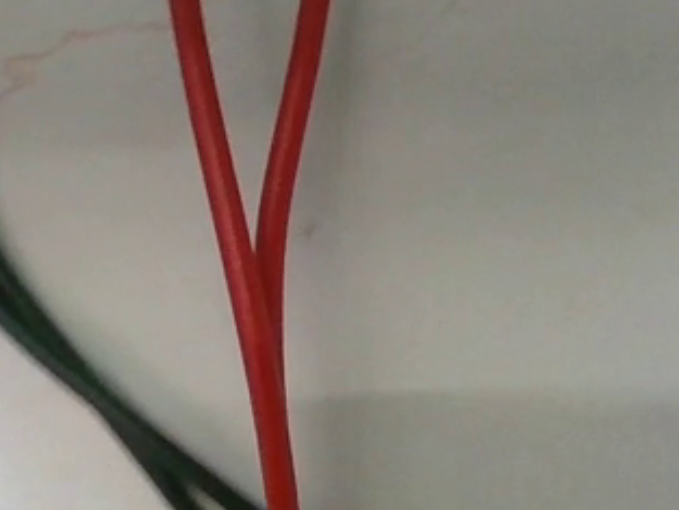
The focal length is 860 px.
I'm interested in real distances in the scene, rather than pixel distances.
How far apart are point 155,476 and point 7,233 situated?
0.037 m

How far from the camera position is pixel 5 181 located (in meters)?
0.107

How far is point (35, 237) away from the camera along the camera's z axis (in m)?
0.107

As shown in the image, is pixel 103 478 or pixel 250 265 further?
pixel 103 478

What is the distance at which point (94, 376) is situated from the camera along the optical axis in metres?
0.108

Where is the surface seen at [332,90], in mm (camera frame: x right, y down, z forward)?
(-1, -19, 97)

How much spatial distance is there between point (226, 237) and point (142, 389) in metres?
0.029

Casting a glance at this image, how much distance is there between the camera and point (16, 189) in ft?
0.351

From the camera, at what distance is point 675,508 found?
0.096 meters

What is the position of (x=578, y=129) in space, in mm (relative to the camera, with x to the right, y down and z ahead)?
(25, -13, 93)

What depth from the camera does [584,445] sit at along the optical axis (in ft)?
0.319

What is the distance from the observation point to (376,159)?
9.7 centimetres

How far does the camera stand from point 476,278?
97mm

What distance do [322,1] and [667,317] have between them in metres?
0.051

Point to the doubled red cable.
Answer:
(226,207)

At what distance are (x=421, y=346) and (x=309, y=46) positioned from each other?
1.42 inches
